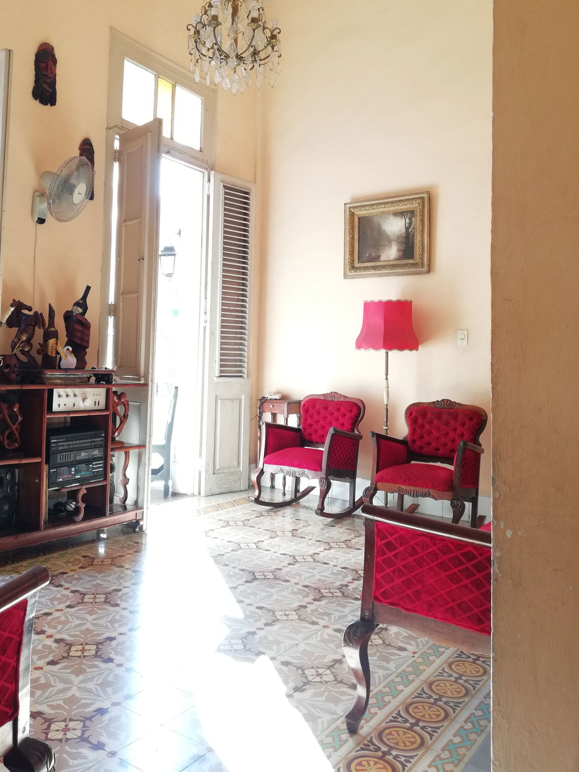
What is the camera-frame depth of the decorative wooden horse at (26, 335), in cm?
391.3
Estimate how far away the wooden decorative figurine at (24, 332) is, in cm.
391.3
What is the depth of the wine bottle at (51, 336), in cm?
403.2
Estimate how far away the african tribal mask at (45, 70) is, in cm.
439.0
